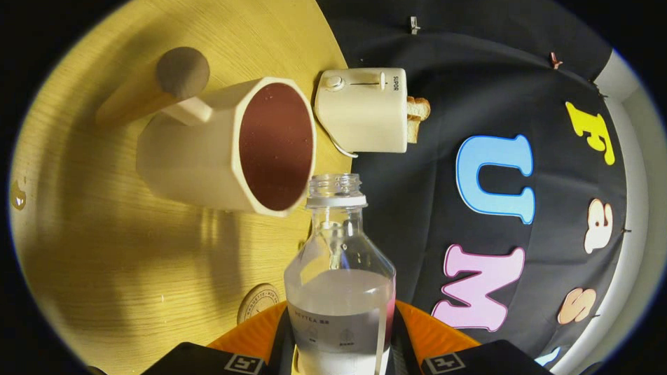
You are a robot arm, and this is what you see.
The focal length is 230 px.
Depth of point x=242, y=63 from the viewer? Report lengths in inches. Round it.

8

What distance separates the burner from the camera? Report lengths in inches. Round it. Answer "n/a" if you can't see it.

n/a

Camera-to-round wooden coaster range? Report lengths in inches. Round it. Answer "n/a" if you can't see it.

9

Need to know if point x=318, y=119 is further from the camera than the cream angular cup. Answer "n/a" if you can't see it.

Yes

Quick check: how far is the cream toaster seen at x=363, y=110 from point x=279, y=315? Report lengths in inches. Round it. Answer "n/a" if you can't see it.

14

